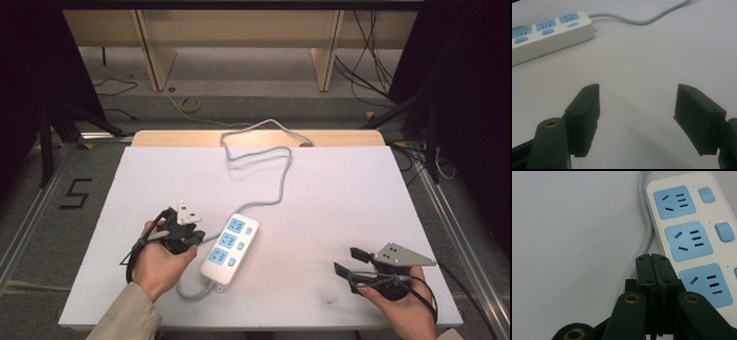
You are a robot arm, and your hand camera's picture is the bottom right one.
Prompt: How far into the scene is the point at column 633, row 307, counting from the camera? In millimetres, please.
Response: 68 mm

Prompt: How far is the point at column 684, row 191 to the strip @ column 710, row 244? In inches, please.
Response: 2.4 in

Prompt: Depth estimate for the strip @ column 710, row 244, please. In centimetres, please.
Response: 15.4 cm

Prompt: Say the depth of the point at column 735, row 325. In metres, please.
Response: 0.129 m

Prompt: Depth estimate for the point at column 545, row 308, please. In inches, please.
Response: 7.2 in

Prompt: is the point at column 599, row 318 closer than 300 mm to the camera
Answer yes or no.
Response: yes

